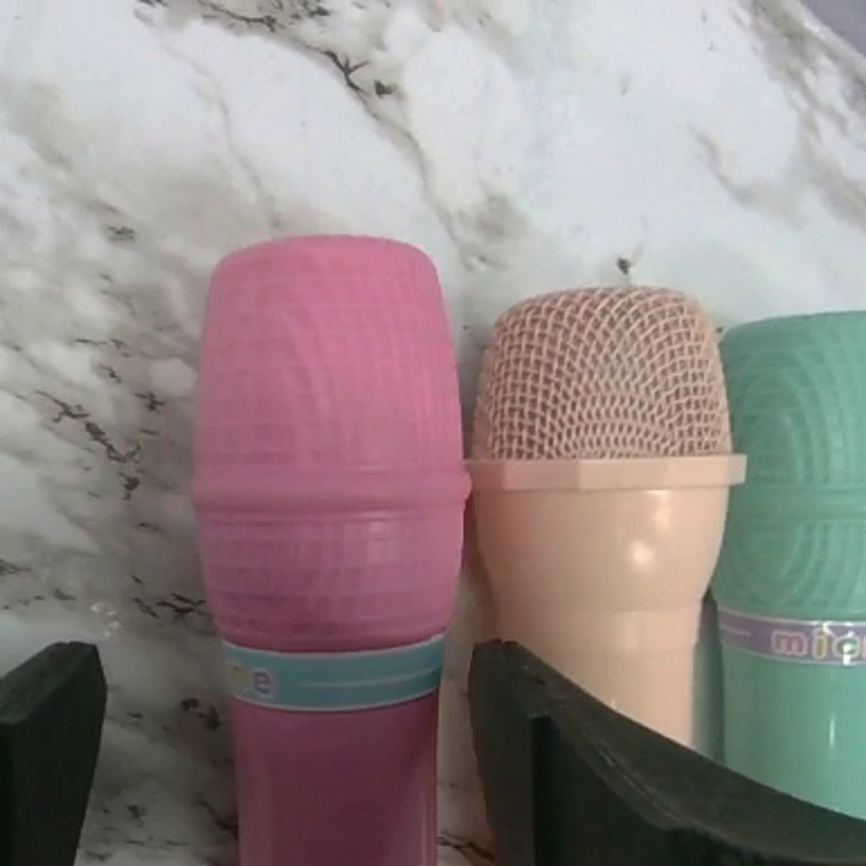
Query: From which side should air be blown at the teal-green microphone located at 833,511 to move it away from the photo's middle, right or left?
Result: left
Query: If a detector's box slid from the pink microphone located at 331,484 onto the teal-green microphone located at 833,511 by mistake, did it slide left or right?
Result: right
